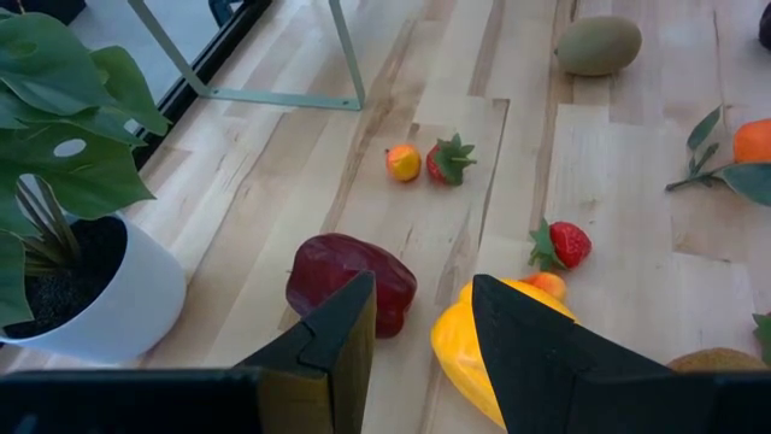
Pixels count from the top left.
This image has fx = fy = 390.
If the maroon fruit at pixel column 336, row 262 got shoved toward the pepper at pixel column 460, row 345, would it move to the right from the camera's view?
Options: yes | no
yes

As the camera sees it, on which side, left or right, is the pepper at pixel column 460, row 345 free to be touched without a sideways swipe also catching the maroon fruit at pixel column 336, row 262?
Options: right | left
right

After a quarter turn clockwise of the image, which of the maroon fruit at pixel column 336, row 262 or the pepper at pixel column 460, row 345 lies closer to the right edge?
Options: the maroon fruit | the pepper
the maroon fruit

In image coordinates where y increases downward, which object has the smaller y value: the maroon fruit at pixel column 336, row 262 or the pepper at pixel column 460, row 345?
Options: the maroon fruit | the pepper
the maroon fruit

